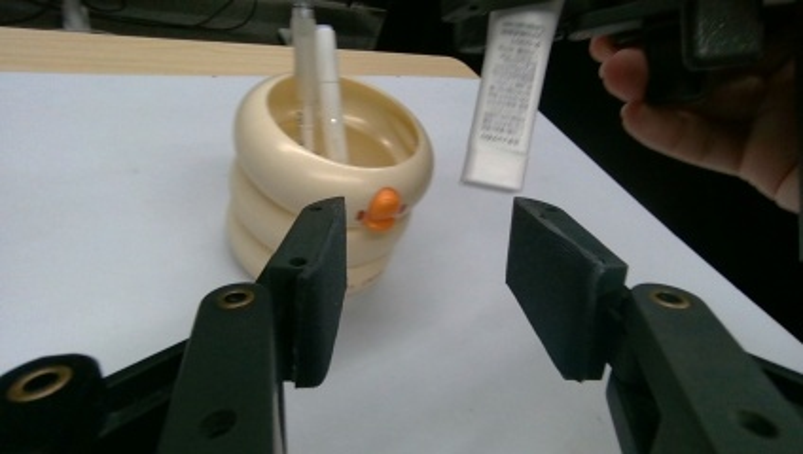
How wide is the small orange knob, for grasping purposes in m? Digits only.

0.022

